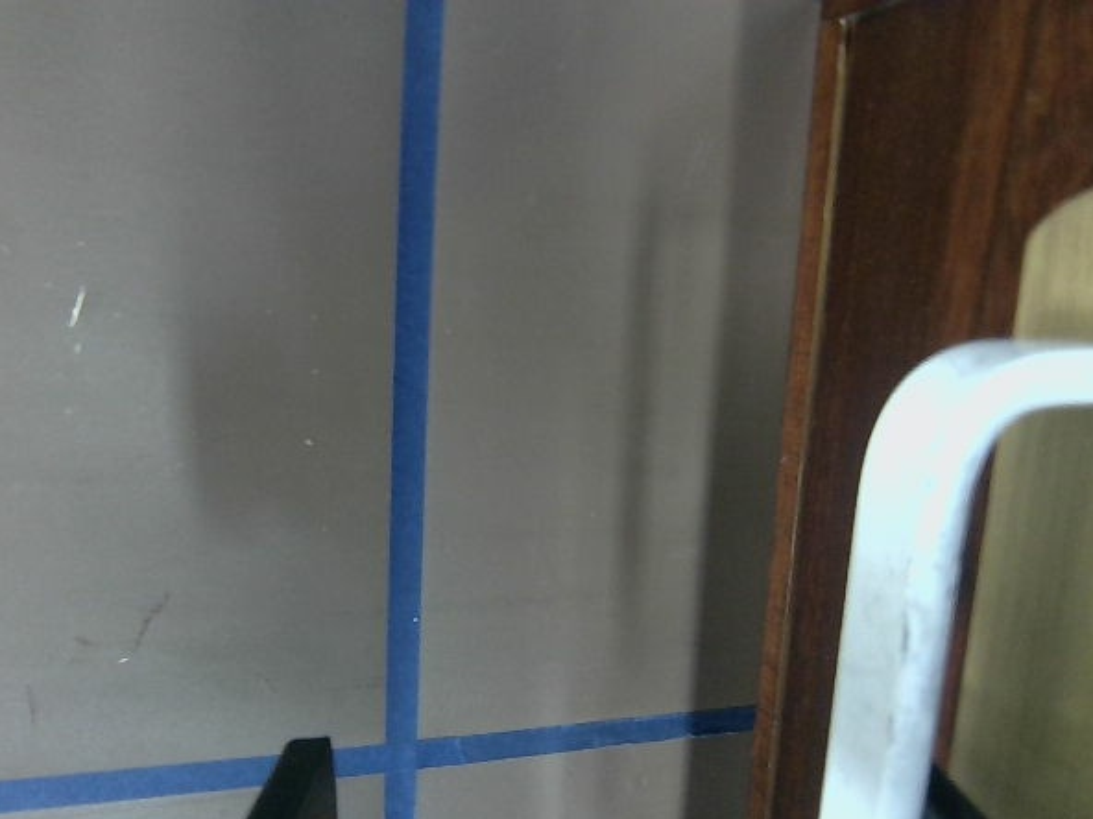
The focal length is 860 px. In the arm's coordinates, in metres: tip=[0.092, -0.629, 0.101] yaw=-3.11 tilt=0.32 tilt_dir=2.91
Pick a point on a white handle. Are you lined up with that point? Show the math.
White handle: at (924, 609)
Spot straight below the gripper: (456, 571)
Error right in the image ~ 0.037 m
Error up in the image ~ 0.038 m (measured parallel to the ground, though from here the point appears below the landing spot)
Image right, in the arm's axes = (cos(yaw), sin(yaw)) = (cos(-3.11), sin(-3.11)) = (-1.000, -0.032)
Image up, in the arm's axes = (-sin(yaw), cos(yaw)) = (0.032, -1.000)
Move = error right * image right + error up * image up = 0.037 * (-1.000, -0.032) + 0.038 * (0.032, -1.000) = (-0.036, -0.039) m
New position = tip + move = (0.092, -0.629) + (-0.036, -0.039) = (0.056, -0.668) m
Distance to move = sqrt((-0.036)**2 + (-0.039)**2) = 0.053 m
Lined up (within 0.02 m)? 0.053 >= 0.02, so no
